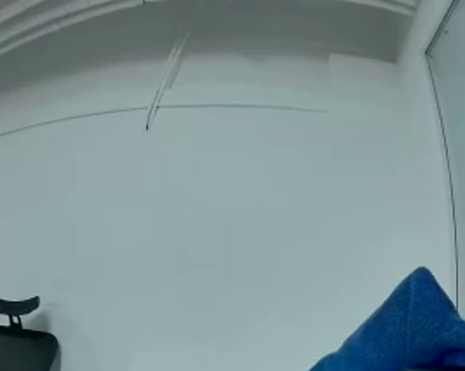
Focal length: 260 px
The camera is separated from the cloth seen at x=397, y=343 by 8.3cm.
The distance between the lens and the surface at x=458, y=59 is 86.7cm.
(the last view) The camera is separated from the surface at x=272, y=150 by 125.4cm.
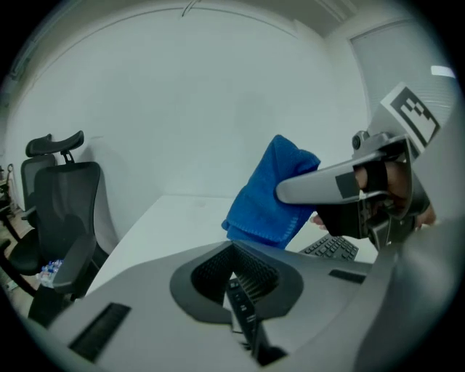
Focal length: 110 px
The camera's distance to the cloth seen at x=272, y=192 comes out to 11.1cm.
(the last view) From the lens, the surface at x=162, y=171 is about 46.3cm away.
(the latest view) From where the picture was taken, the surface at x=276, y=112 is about 50.8cm away.
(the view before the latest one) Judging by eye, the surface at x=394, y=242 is 95.7cm from the camera.
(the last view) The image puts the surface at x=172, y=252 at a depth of 21.4cm.
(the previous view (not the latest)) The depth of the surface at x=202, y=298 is 99.5cm.
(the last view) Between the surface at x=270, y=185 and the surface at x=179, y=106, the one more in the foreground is the surface at x=270, y=185.
